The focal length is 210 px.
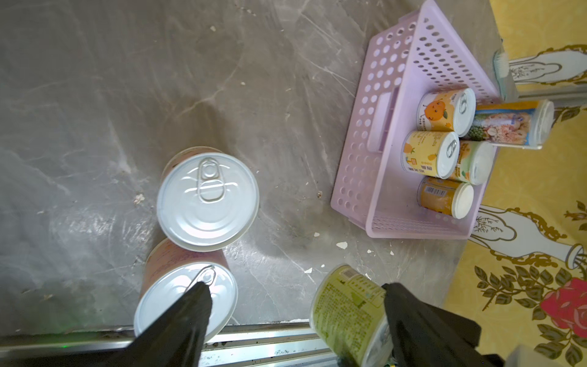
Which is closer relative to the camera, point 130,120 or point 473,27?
point 130,120

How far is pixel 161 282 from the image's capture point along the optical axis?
0.502 ft

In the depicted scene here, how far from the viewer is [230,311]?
186 mm

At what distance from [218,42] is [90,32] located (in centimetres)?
9.3

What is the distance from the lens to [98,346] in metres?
0.185

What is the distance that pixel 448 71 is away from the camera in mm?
322

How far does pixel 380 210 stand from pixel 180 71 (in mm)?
355

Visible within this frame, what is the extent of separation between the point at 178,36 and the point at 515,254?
0.940m

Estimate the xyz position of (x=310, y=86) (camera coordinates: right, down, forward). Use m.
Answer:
(0.019, -0.107, 0.256)

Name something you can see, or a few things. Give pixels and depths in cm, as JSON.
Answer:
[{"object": "yellow can", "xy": [346, 308], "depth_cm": 18.9}]

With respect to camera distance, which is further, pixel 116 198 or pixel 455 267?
pixel 455 267

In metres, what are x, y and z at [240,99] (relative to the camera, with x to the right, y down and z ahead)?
(-0.058, -0.078, 0.216)

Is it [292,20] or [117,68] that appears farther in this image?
[292,20]

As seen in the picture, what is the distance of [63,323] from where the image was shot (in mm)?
174

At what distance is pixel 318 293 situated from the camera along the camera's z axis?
20.9cm

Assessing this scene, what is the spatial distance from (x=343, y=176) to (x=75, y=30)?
286 mm

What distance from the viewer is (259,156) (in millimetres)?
239

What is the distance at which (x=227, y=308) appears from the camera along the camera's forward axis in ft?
0.608
